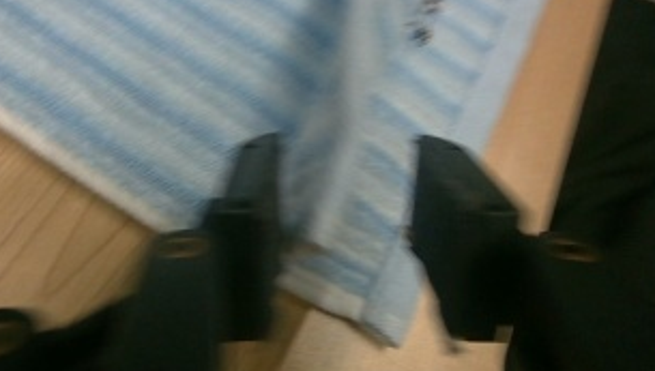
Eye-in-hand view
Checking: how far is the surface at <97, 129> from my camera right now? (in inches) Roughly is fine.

6

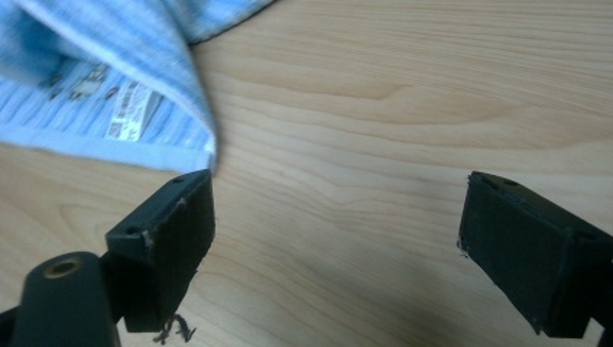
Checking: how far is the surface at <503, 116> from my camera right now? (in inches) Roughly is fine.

6

